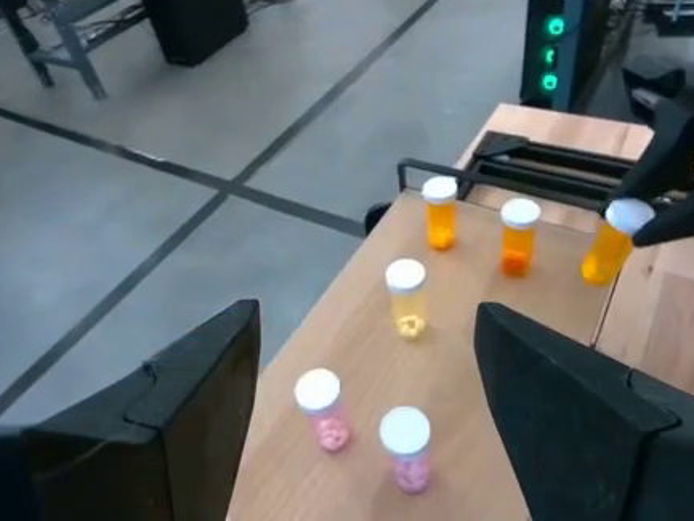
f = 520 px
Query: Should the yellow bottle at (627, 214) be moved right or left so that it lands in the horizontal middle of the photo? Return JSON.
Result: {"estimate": "left"}
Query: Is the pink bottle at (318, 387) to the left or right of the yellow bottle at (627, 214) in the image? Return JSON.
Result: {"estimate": "left"}
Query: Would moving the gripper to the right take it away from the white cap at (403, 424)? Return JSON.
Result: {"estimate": false}
